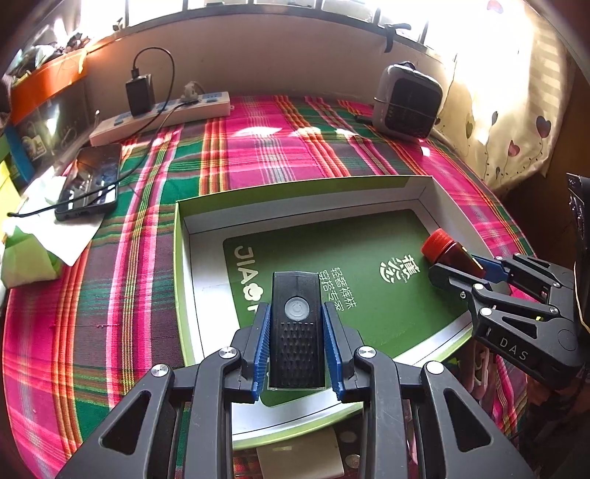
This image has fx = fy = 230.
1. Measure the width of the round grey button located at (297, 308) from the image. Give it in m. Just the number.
0.013
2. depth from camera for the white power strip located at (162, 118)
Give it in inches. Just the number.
10.6
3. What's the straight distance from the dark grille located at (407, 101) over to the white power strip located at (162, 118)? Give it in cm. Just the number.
39.4
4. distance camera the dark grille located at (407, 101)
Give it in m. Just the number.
0.278
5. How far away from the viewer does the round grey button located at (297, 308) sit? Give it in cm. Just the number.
11.4
